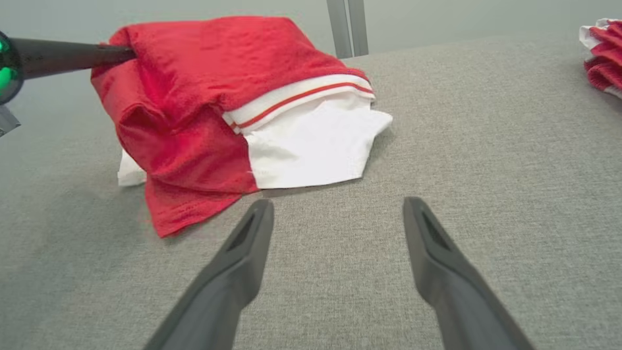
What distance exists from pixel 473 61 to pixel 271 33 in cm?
23.7

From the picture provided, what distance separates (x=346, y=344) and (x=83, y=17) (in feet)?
3.070

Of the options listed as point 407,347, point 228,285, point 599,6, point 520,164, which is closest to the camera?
point 228,285

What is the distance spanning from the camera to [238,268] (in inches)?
3.16

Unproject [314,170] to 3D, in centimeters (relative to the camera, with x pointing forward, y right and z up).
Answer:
(25.7, 0.3, 0.3)

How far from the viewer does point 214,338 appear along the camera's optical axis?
2.60 inches

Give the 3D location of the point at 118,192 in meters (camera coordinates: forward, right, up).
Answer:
(0.312, -0.181, -0.017)

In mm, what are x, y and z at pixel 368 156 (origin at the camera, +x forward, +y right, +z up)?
(260, 47, 15)

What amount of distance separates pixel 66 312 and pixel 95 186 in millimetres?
139

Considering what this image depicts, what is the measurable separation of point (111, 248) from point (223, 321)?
9.33 inches

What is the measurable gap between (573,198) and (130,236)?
32.2 cm

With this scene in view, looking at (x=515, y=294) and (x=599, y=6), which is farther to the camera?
(x=599, y=6)

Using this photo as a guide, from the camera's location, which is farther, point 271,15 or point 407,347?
point 271,15

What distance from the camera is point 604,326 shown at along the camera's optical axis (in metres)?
0.150

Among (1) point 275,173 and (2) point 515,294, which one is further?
(1) point 275,173

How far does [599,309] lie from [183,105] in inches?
11.13

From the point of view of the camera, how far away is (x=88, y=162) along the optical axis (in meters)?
0.371

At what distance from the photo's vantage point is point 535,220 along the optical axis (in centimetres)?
19.5

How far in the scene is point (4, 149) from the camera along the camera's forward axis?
1.573 feet

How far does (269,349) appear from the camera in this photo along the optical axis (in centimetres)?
18.2

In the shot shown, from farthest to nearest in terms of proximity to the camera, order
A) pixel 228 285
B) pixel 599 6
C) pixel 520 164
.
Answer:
pixel 599 6, pixel 520 164, pixel 228 285

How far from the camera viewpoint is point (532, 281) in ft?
0.563

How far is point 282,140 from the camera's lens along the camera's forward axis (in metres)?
0.260
